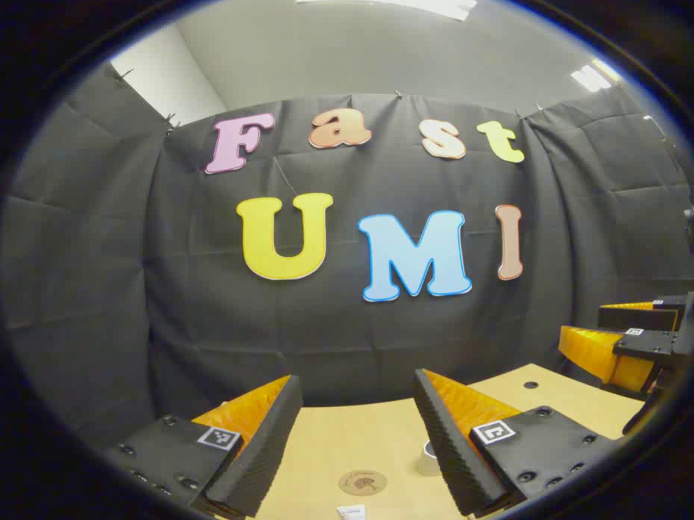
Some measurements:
Is the distance from the camera to the spot at pixel column 379, row 122 smaller than the distance from the camera to the spot at pixel column 325, row 419? Write 1 for yes and 0 for no.

0

Looking at this photo, what's the depth of the spot at pixel column 453, row 302? (in inches) No need to be exact. Number only.

32

The spot at pixel column 282, row 302 — depth? (in inches) No need to be exact. Number only.

32

How far is the spot at pixel column 168, row 355 from me, looking through this camera? (in inches) No need to be exact. Number only.

29

What is the distance between the camera and the spot at pixel column 490, row 231? (in inches) No need to be exact. Number only.

33

Estimate the distance that separates the spot at pixel column 379, row 122 and the spot at pixel column 397, row 375. (in inches) No need to be exact. Number only.

48

What is the distance between the camera and the spot at pixel column 397, row 375? (in inches) No need to be exact. Number only.

31

